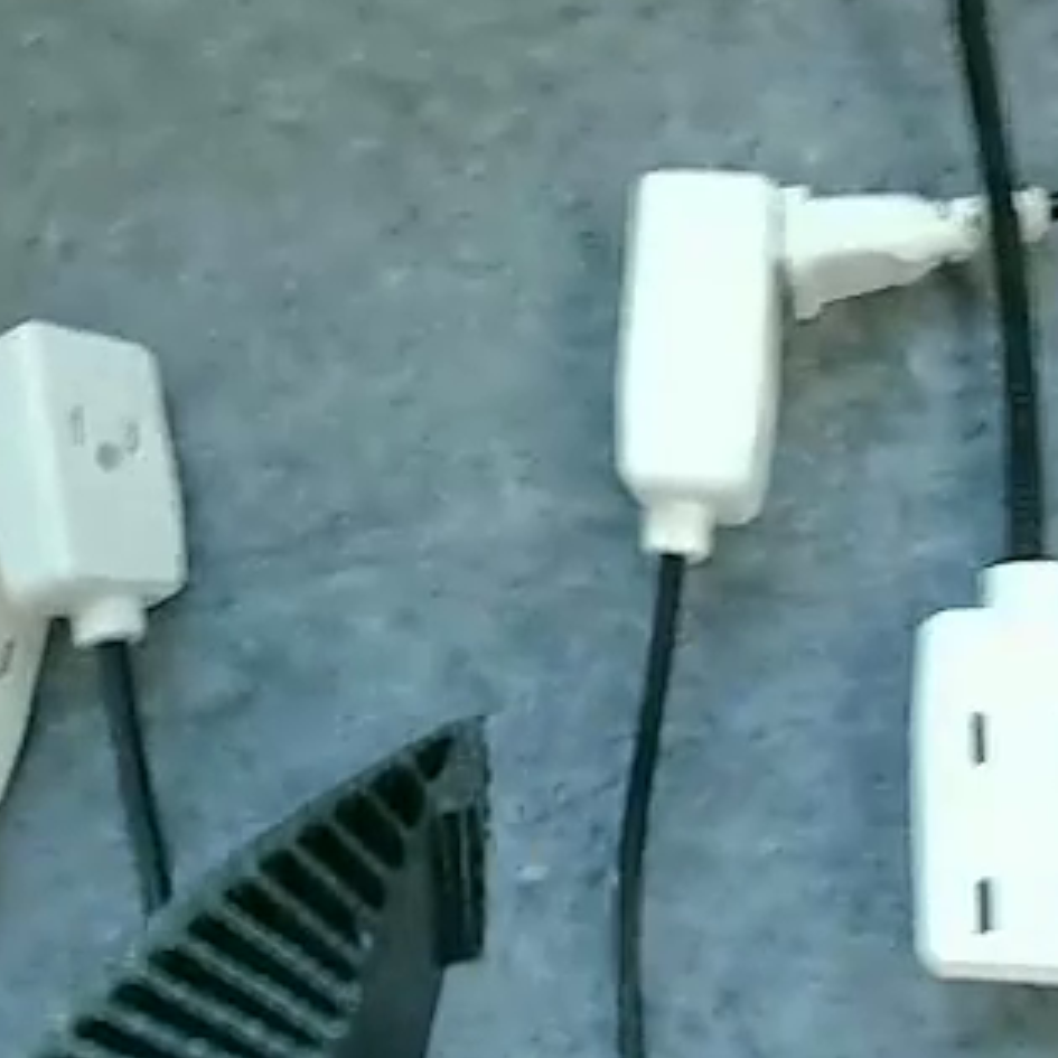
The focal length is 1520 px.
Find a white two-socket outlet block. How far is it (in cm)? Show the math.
Pixel: (1029, 790)
Opposite edges: (1037, 562), (1037, 985)
Apparent size = 985 − 562 = 423 px
Physical size ≈ 6.0 cm
Depth = focal length × physical size / apparent size = 1520 × 6.0 / 423 = 21.6 cm
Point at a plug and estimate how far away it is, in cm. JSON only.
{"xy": [868, 250], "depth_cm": 25.4}
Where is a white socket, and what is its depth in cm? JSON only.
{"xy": [696, 354], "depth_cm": 24.4}
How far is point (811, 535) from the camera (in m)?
0.257
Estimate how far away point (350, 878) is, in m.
0.113
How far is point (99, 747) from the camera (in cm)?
30.0
